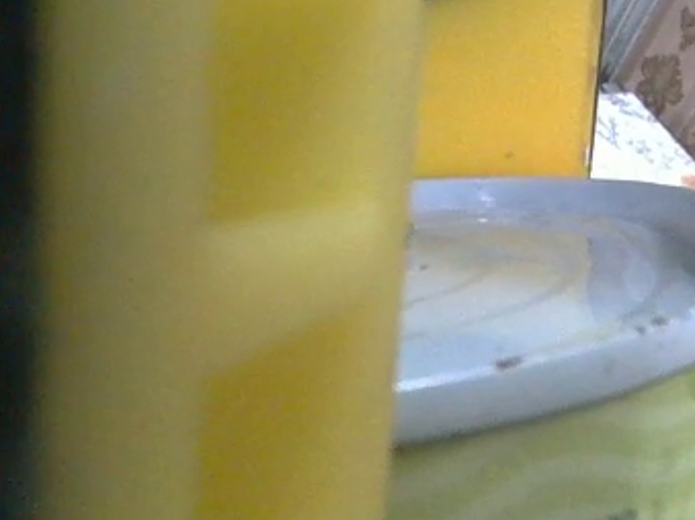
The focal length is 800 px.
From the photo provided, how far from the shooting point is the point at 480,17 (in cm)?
10.5

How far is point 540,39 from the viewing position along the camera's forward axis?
102mm

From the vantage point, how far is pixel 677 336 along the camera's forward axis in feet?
0.162

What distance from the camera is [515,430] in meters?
0.046

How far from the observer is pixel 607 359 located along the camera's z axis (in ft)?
0.154
